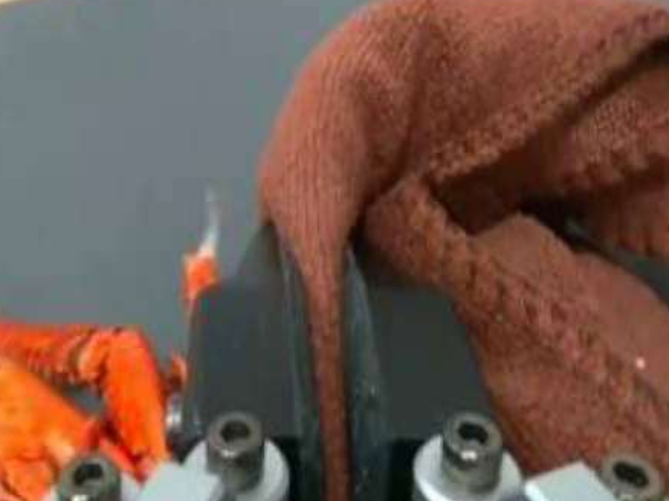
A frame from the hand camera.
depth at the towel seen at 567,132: 6 inches
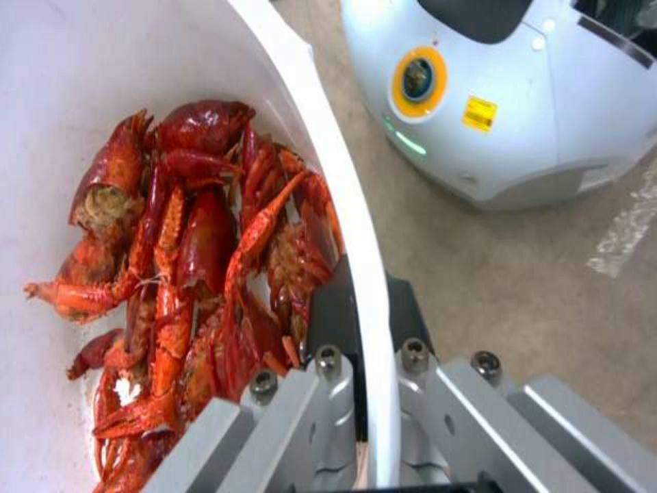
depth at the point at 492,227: 26 inches
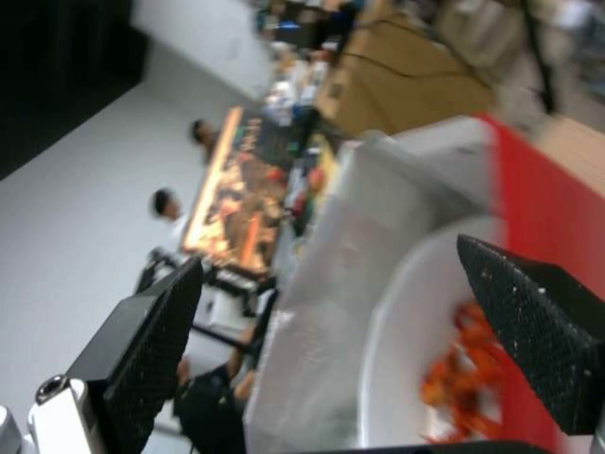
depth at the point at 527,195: 7 inches
